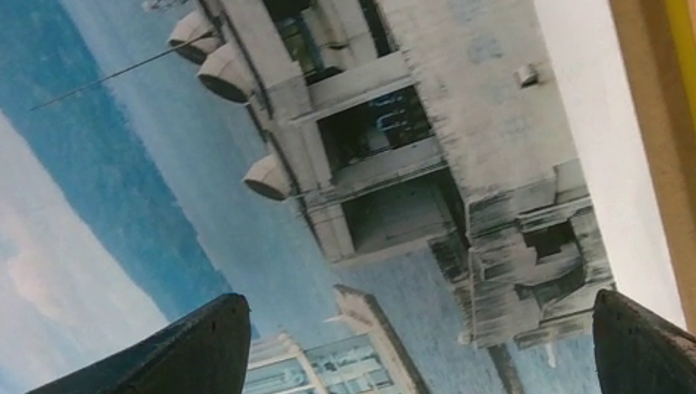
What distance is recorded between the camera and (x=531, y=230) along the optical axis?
0.150 m

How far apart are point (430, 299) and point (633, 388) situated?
0.061 metres

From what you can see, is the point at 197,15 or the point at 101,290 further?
the point at 101,290

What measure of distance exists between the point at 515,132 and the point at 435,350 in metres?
0.064

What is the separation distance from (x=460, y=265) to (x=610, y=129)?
4.9cm

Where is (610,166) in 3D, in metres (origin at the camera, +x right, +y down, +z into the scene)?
(0.060, -0.007, 0.140)

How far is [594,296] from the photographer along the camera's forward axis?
15.4cm

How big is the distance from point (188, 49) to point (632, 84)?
98 mm

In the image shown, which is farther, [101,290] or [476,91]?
[101,290]

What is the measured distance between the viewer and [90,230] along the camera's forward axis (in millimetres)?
173

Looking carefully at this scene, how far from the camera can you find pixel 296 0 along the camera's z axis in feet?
0.454

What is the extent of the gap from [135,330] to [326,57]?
0.318 feet

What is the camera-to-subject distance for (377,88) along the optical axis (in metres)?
0.143

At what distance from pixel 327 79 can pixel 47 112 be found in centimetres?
6.8

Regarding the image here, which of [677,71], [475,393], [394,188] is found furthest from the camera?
[475,393]

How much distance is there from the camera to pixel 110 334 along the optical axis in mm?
187

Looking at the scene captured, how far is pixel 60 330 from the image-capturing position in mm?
189

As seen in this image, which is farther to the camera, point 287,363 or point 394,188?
point 287,363

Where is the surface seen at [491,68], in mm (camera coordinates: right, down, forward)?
(32, -28, 137)

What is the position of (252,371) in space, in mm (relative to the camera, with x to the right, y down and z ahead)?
(-27, 50, 183)

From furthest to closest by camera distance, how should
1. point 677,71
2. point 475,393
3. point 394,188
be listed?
point 475,393, point 394,188, point 677,71

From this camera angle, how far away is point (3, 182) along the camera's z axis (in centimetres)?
17.1

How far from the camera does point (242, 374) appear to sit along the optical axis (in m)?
0.145
